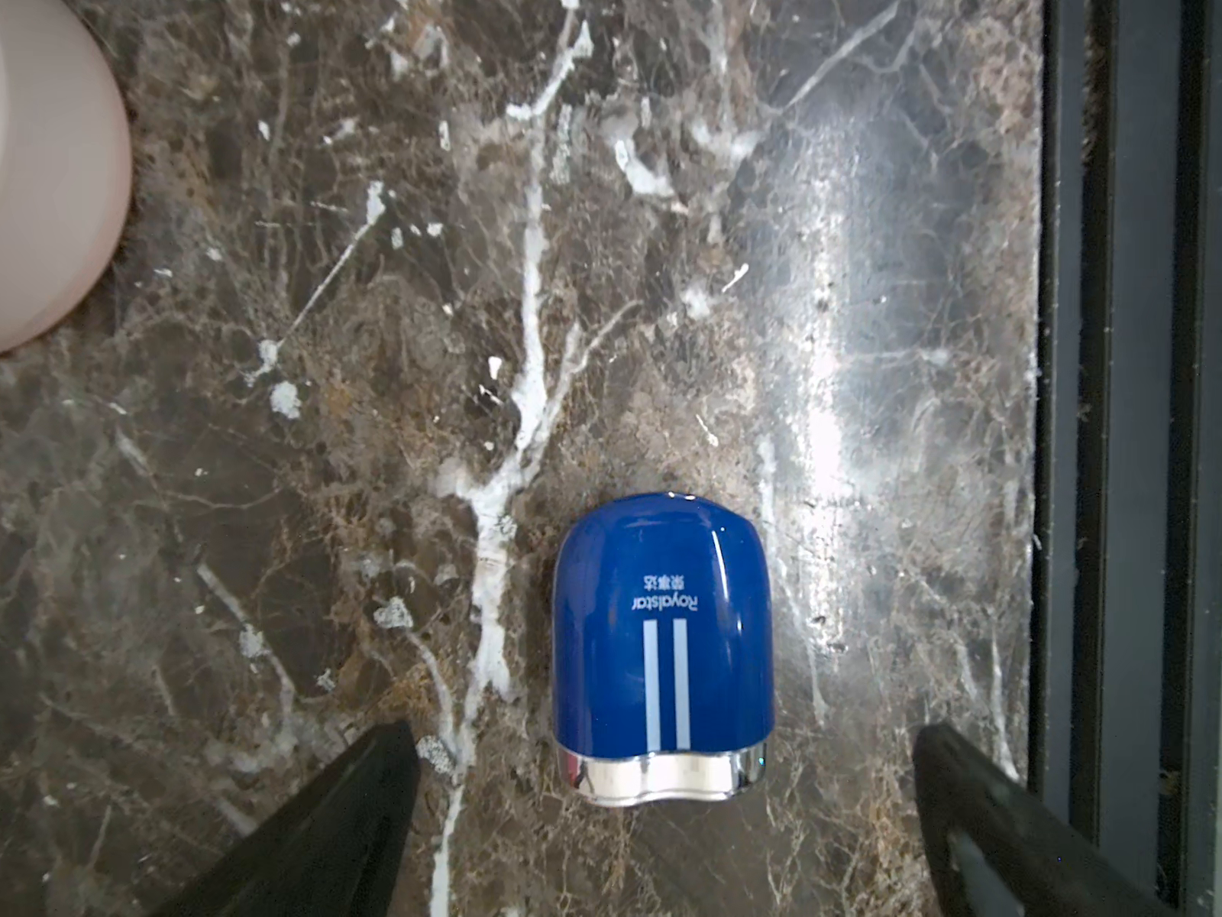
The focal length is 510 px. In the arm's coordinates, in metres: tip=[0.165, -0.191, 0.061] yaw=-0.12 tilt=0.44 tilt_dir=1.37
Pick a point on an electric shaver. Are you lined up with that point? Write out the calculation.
Electric shaver: pixel (661, 626)
Where the gripper would land: (660, 688)
Error right in the image: about 0.000 m
Error up in the image: about 0.013 m
Image right, in the arm's axes = (cos(yaw), sin(yaw)) = (cos(-0.12), sin(-0.12)) = (0.993, -0.120)
Image up, in the arm's axes = (-sin(yaw), cos(yaw)) = (0.120, 0.993)
Move = error right * image right + error up * image up = 0.000 * (0.993, -0.120) + 0.013 * (0.120, 0.993) = (0.002, 0.013) m
New position = tip + move = (0.165, -0.191) + (0.002, 0.013) = (0.167, -0.178) m
Distance to move = sqrt(0.002^2 + 0.013^2) = 0.013 m
Lined up (within 0.02 m)? 0.013 < 0.02, so yes
